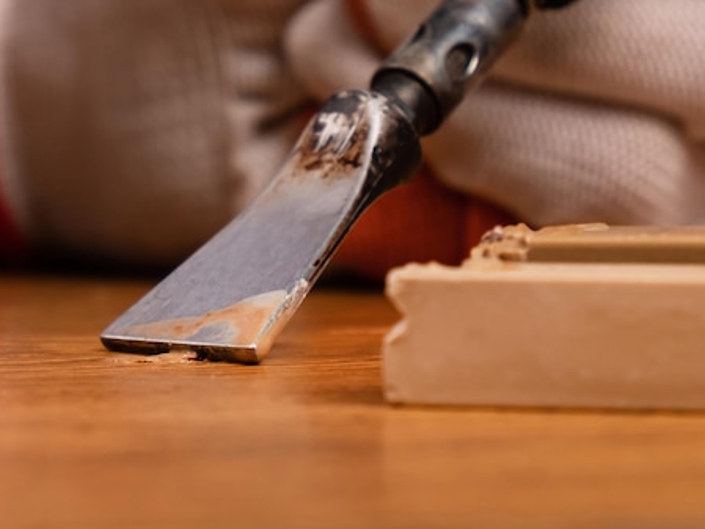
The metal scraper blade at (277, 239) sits 25.1cm from the camera.
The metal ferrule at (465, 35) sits 26.8cm from the camera.
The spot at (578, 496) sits 18.3cm from the camera.
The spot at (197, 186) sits 35.4cm from the camera.
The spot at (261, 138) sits 35.1cm from the camera.
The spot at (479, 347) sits 20.9cm from the camera.
